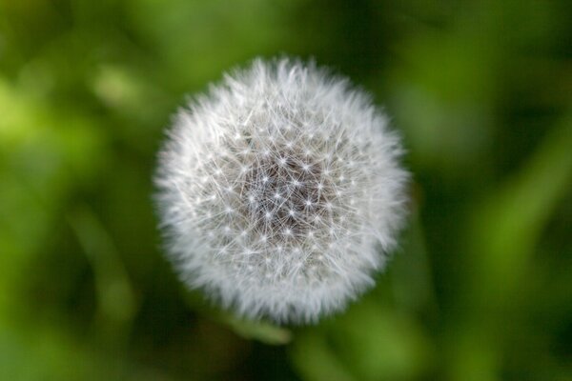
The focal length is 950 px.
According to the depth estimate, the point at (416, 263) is 8.0in from the camera.
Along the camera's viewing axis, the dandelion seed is 6.2in out.
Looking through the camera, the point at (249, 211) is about 6.2in away.
